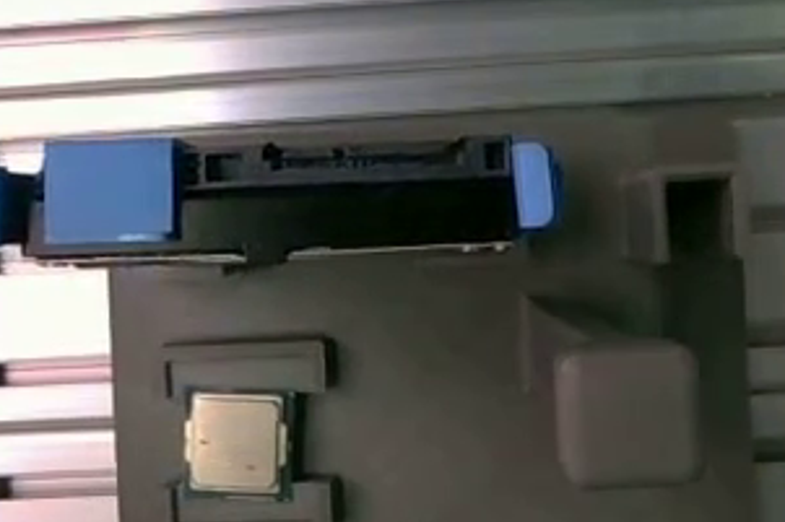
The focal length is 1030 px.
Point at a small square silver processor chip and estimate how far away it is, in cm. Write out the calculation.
Position in the image: (237, 429)
Endpoints: (185, 444), (287, 444)
Apparent size = 287 − 185 = 102 px
Real size ≈ 3.3 cm
Depth = focal length × real size ÷ apparent size = 1030 × 3.3 ÷ 102 = 33.3 cm
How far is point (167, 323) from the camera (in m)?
0.355
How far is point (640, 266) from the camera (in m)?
0.350
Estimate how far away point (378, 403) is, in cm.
35.1
